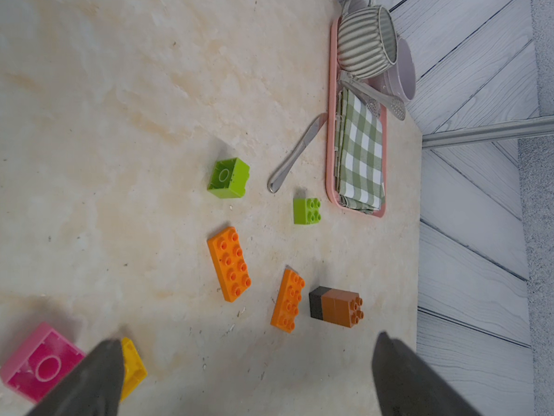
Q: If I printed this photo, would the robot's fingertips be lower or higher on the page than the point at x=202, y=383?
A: The robot's fingertips are higher in the photo.
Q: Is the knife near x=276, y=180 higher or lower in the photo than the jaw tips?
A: The knife near x=276, y=180 is higher in the photo.
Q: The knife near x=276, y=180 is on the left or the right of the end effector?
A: With the gripper as reference, the knife near x=276, y=180 sits to the right.
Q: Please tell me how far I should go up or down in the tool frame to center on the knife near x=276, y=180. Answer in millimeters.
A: The TCP, moving up or down in the tool frame to center on the knife near x=276, y=180, needs to go 98 mm down.
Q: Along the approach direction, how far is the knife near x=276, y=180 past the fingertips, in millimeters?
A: Projected onto the approach axis, the distance from the fingertips to the knife near x=276, y=180 comes to 279 mm.
